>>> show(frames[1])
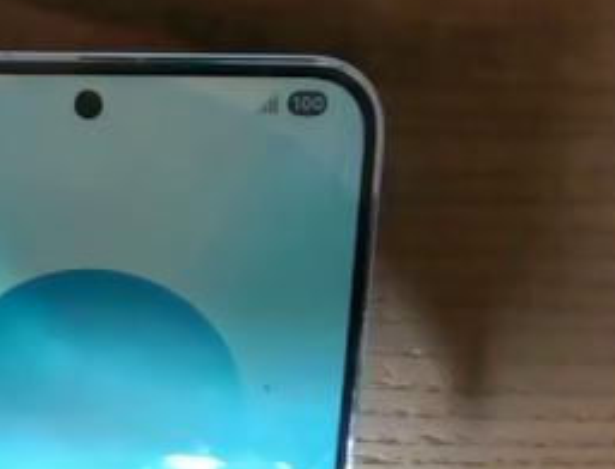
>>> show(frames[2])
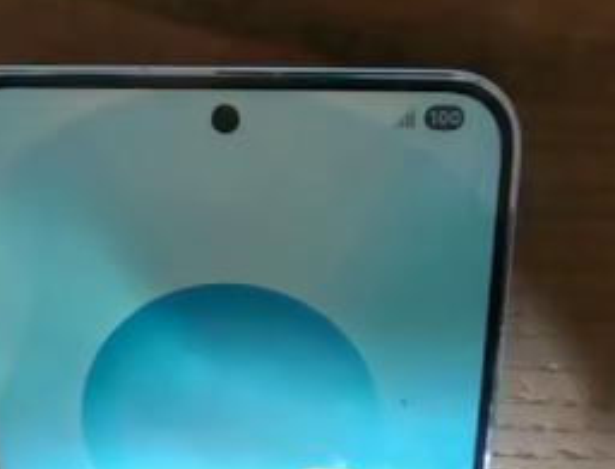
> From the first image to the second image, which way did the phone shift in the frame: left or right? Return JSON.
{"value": "right"}
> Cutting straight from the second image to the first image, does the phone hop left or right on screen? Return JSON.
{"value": "left"}
